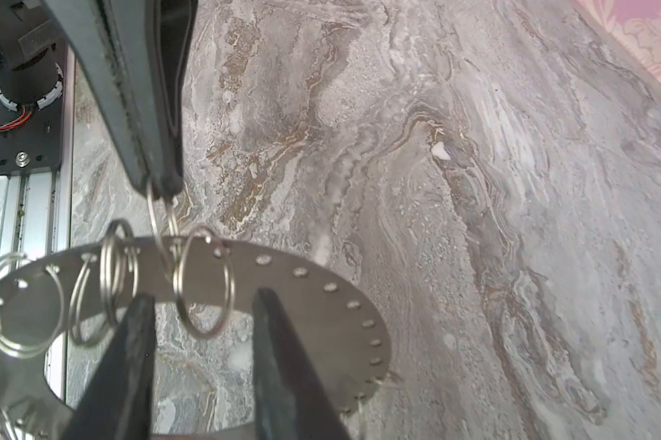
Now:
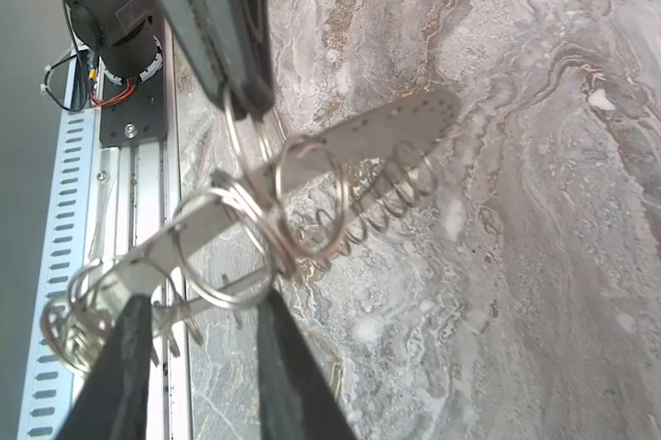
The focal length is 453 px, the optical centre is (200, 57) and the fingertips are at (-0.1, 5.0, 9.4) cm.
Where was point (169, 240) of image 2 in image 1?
[56, 280]
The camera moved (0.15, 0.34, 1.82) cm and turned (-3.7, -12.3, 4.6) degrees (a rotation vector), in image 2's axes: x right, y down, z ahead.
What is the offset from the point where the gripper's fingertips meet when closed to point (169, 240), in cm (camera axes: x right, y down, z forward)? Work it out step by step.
Match in image 1: (56, 280)
Lens distortion: small, but non-square pixels can throw off triangulation
Estimated depth: about 9.8 cm
Right of the camera: about -0.7 cm
Down from the camera: about 3.7 cm
From the fingertips = (right, down, depth) - fingertips = (-0.7, 3.7, 9.8) - (-0.1, 5.0, 9.4) = (-0.6, -1.3, 0.4) cm
Between the fingers? maybe
